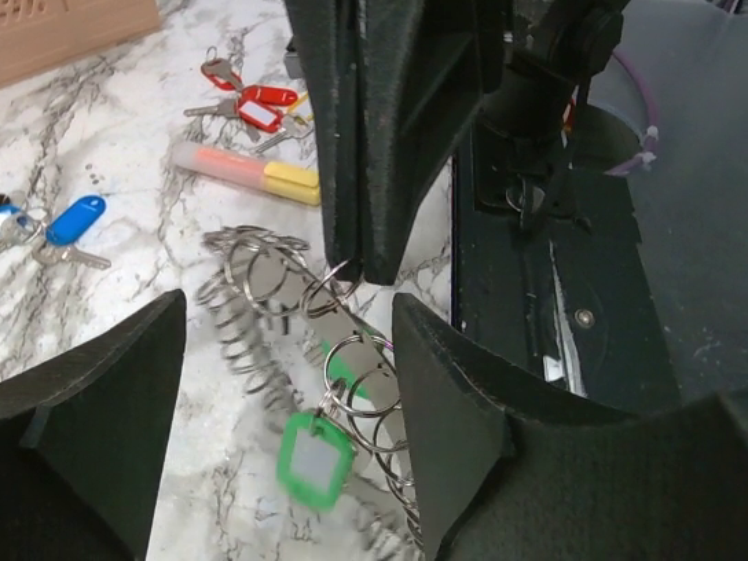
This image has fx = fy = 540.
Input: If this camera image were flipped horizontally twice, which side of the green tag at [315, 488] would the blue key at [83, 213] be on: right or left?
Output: Left
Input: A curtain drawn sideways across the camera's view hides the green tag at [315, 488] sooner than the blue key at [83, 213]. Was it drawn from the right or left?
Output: Right
